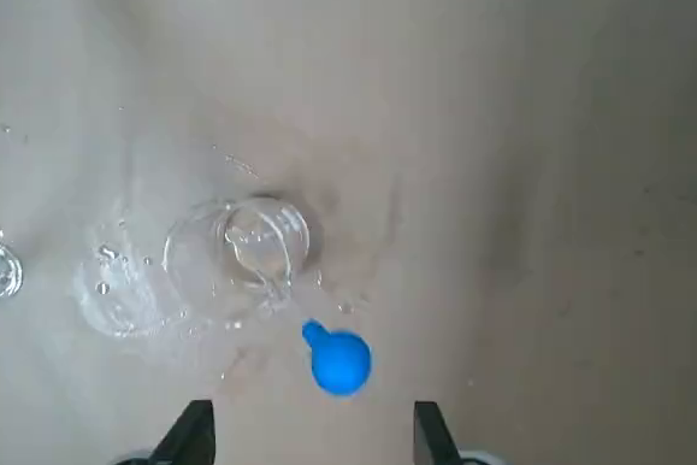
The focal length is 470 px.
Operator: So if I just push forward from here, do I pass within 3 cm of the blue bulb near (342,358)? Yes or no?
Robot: yes
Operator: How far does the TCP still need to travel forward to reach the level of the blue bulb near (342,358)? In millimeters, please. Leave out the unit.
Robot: 92
